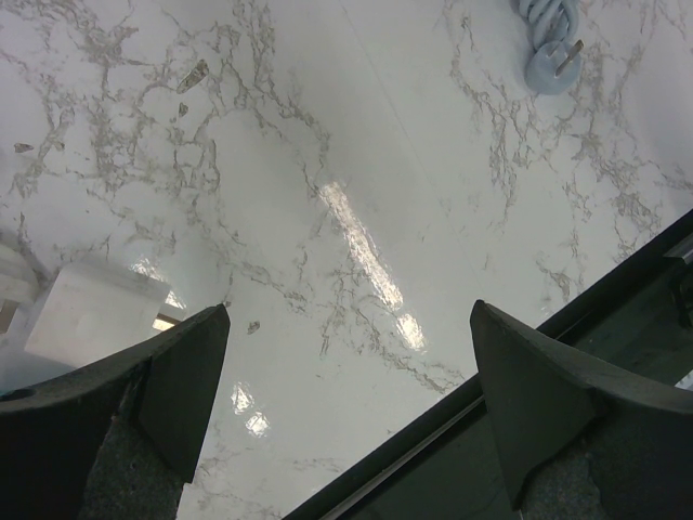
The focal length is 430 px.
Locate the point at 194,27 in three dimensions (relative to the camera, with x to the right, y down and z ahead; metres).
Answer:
(-0.099, -0.146, 0.263)

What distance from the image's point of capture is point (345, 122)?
29.9 centimetres

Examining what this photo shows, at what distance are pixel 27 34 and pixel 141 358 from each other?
0.817ft

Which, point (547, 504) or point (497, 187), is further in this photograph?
point (497, 187)

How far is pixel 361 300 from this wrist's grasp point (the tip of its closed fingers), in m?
0.169

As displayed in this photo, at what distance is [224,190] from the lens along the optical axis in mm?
280

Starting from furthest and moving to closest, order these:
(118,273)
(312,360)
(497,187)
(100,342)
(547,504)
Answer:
(497,187) > (312,360) > (118,273) > (100,342) > (547,504)

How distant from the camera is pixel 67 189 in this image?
0.253 metres

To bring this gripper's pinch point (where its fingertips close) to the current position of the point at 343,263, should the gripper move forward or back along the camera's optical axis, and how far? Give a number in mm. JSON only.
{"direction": "forward", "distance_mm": 161}

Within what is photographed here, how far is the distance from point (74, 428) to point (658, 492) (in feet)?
0.296

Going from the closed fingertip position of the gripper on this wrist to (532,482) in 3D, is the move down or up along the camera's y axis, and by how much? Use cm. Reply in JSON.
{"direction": "down", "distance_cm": 3.4}

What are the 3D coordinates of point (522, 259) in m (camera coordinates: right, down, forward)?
(0.143, -0.002, 0.357)

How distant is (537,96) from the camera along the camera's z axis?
344 millimetres

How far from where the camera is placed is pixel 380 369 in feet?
1.080

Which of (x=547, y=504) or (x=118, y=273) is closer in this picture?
(x=547, y=504)

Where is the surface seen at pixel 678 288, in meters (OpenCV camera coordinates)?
(0.315, 0.026, 0.406)

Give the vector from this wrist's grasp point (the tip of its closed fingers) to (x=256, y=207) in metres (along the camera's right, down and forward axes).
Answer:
(-0.064, -0.055, 0.138)

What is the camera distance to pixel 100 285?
23.7 centimetres

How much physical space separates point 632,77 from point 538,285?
0.665 ft

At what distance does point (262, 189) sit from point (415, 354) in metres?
0.173

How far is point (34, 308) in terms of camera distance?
0.248m

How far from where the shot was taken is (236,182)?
28.1 cm

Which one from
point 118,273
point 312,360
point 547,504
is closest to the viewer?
point 547,504

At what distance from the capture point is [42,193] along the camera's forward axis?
9.81 inches

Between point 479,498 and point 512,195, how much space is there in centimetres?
26.2

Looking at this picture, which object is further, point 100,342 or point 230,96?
point 230,96

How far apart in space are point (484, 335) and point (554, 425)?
4.8 cm
